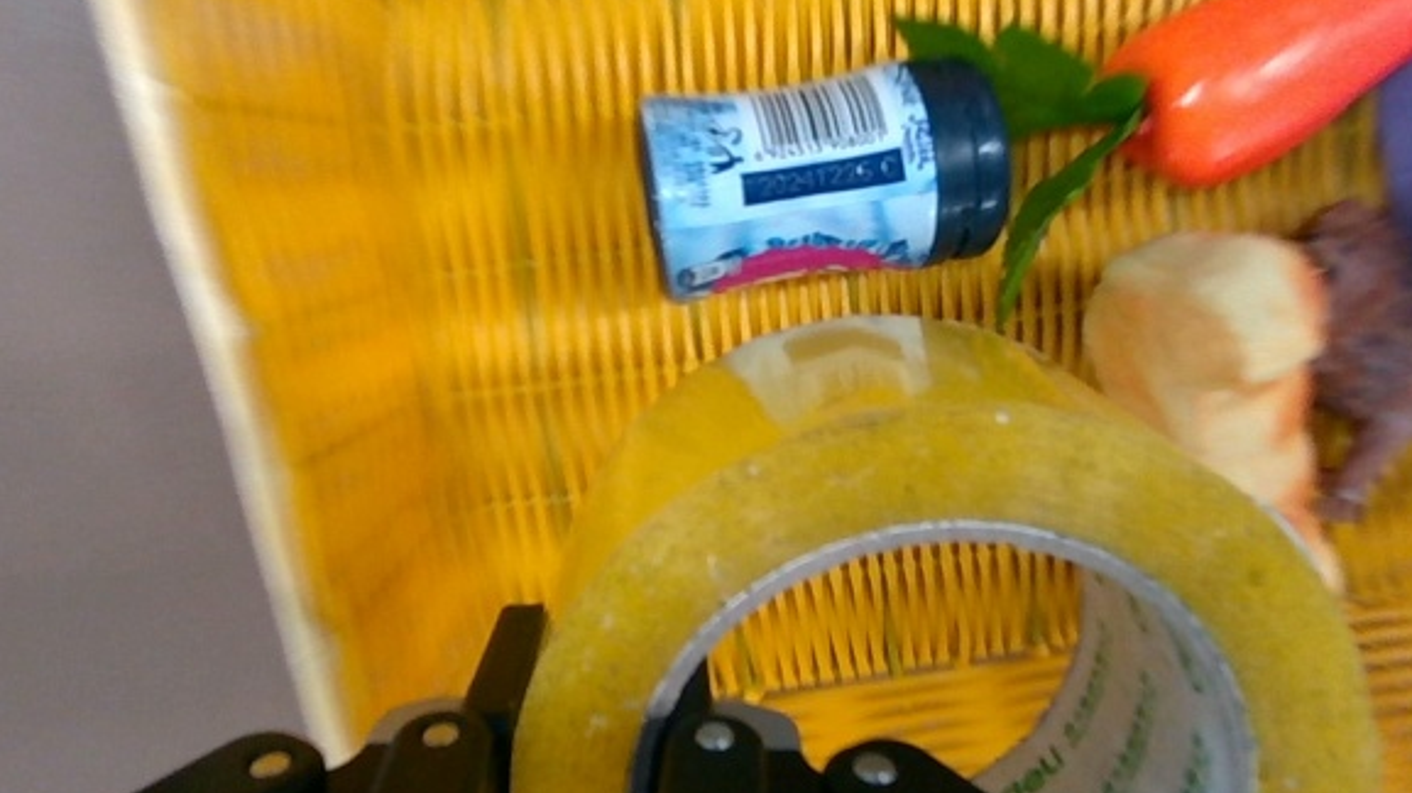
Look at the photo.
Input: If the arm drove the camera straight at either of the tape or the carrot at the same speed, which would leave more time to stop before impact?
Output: The carrot
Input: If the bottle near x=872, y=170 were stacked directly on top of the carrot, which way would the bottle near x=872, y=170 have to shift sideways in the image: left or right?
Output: Right
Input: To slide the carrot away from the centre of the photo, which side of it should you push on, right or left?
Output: Left
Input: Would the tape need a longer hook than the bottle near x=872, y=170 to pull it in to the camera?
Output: No
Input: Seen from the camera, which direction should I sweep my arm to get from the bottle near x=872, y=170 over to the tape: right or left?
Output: Right
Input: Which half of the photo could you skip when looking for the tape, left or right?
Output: Left
